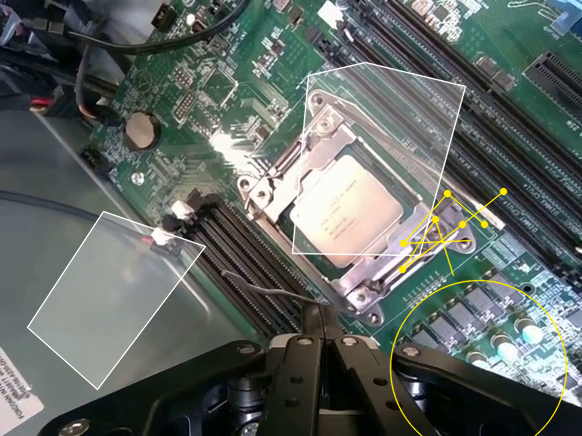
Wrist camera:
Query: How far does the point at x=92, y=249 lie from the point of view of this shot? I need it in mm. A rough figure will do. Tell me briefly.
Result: Its depth is about 175 millimeters.
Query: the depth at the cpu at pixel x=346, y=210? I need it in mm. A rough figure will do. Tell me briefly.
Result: About 166 millimeters.
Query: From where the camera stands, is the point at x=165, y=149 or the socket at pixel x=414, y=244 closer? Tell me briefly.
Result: The socket at pixel x=414, y=244 is closest.
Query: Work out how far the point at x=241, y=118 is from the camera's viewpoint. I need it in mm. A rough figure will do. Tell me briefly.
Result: The depth is 185 millimeters.
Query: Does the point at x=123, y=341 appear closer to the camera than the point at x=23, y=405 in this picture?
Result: no
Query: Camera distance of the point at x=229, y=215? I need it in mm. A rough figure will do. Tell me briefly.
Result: It's roughly 191 millimeters from the lens.
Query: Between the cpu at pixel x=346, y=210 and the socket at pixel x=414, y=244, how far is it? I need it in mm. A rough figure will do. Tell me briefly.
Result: About 34 millimeters, straight-line.
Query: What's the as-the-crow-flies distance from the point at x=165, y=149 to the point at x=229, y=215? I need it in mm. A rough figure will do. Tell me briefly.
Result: I'd say 55 millimeters.
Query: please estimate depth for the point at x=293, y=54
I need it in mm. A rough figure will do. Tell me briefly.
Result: The point at x=293, y=54 sits about 171 millimeters away.
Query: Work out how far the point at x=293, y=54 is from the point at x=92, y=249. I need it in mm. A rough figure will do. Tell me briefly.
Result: 136 millimeters
